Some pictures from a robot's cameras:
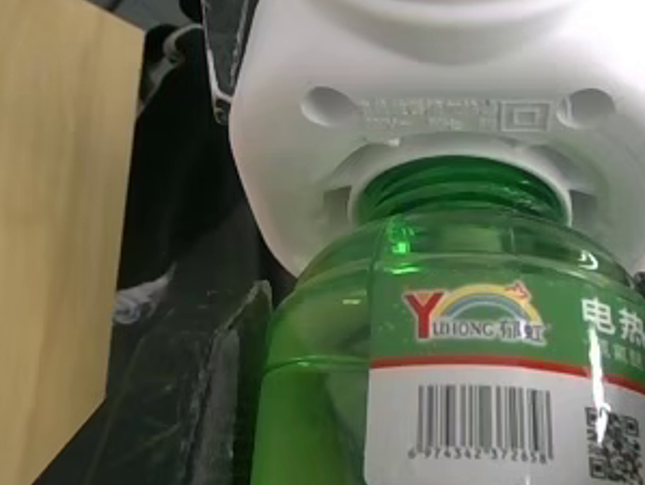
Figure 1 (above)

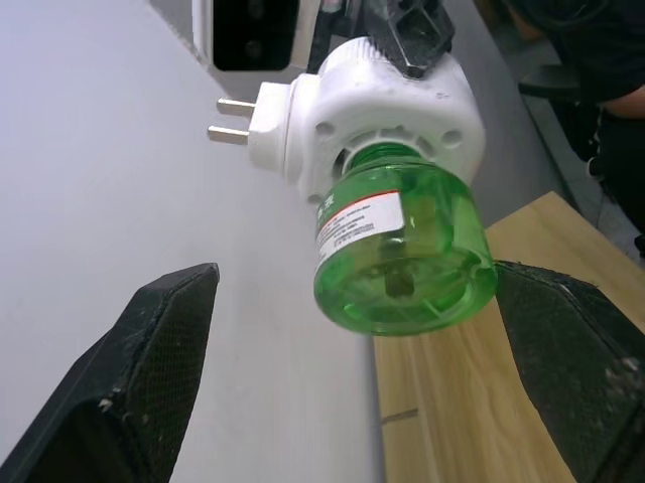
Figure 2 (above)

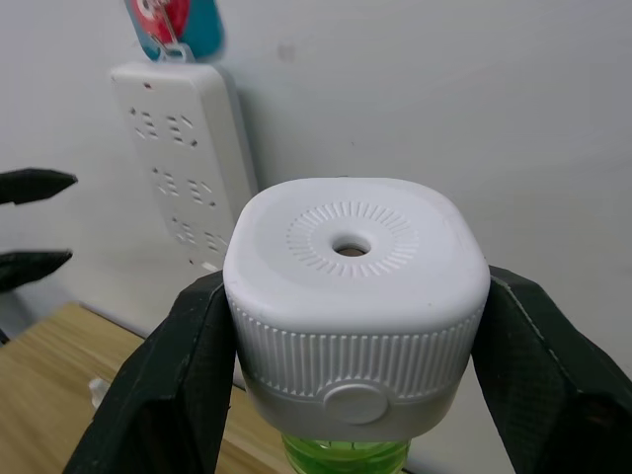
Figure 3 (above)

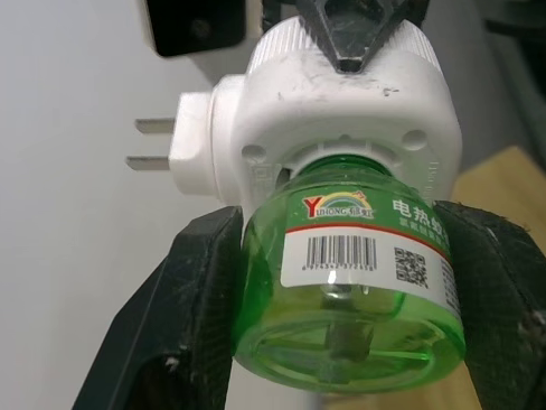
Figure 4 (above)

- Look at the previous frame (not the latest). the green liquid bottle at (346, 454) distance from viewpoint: 93 millimetres
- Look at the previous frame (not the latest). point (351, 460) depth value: 95 millimetres
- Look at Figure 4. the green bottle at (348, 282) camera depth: 69 millimetres
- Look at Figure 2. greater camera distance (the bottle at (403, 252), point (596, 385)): the bottle at (403, 252)
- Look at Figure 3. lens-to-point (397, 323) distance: 68 millimetres
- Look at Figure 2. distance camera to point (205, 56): 158 millimetres
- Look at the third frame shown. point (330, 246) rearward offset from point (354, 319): 21 millimetres
